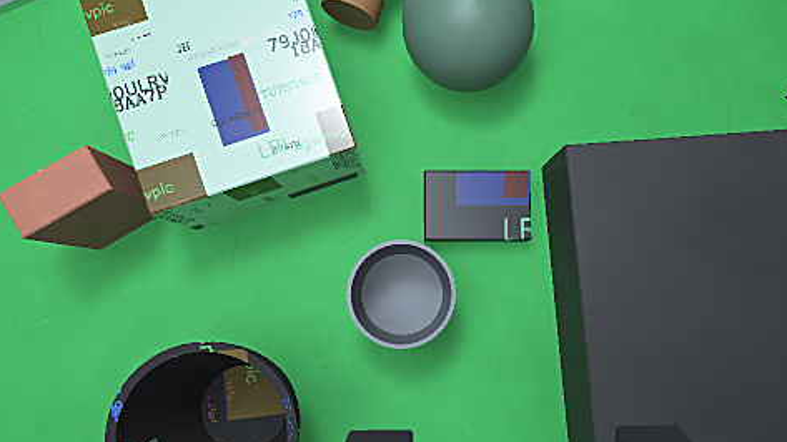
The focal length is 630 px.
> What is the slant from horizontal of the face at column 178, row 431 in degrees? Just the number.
77
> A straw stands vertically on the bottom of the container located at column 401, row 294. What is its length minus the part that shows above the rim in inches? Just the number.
1.6
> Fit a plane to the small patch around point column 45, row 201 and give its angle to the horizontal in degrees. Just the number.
0
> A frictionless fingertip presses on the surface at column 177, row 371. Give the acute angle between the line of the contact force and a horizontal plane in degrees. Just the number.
10
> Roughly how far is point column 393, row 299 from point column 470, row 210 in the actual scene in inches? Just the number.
2.5
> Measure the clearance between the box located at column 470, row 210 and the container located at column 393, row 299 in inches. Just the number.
0.2
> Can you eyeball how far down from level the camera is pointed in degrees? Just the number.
83
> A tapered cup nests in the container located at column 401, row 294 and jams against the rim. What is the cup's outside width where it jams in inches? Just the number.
1.9
